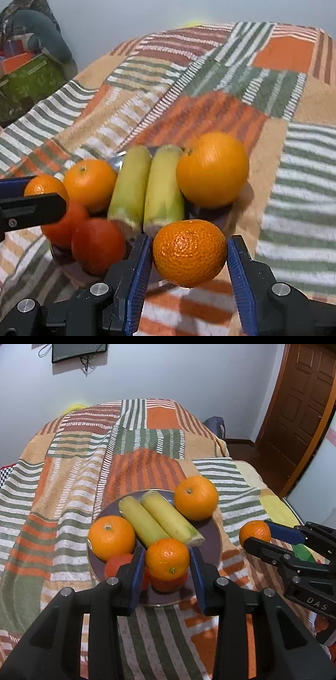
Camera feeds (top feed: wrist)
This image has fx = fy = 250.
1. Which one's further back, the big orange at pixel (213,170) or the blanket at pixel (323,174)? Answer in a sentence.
Comparing the blanket at pixel (323,174) and the big orange at pixel (213,170), the more distant object is the blanket.
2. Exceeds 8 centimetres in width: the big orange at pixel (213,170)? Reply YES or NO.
NO
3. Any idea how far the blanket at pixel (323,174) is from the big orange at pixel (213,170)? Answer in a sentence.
Taking depth into account, the blanket at pixel (323,174) and the big orange at pixel (213,170) are 13.9 centimetres apart.
